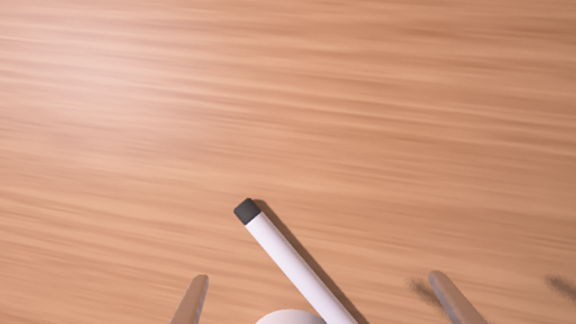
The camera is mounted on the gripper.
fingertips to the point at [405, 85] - Right by 4.6 centimetres, up by 4.0 centimetres, forward by 7.8 centimetres
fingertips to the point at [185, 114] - Left by 5.8 centimetres, up by 2.4 centimetres, forward by 9.2 centimetres
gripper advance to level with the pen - 5.0 centimetres
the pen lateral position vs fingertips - Left by 0.6 centimetres
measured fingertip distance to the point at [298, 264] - 6.2 centimetres
